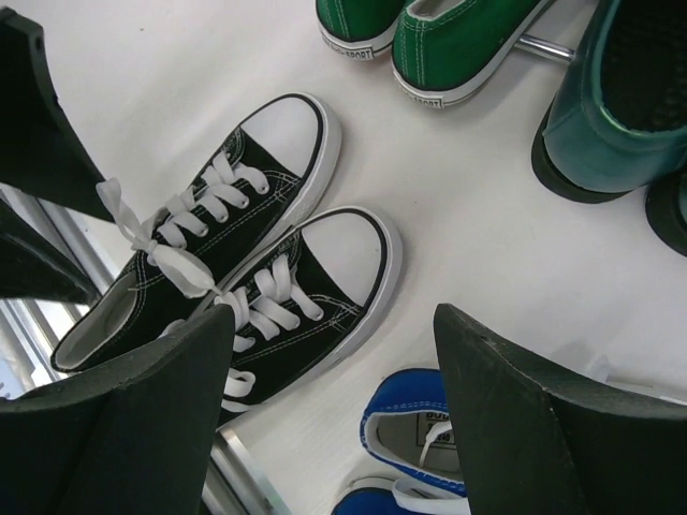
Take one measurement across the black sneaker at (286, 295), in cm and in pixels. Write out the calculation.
Physical size ≈ 9.2 cm
Endpoints: (259, 255), (334, 364)
Size in the image = √((334 − 259)² + (364 − 255)²) = 132 px
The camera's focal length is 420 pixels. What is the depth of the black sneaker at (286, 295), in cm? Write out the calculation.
Distance from the camera = focal length × physical size / size in the image = 420 × 9.2 / 132 = 29.3 cm
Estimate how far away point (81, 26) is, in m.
0.41
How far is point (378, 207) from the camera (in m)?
0.32
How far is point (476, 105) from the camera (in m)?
0.32
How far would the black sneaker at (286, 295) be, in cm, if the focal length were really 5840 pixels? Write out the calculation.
Distance from the camera = focal length × physical size / size in the image = 5840 × 9.2 / 132 = 407.0 cm
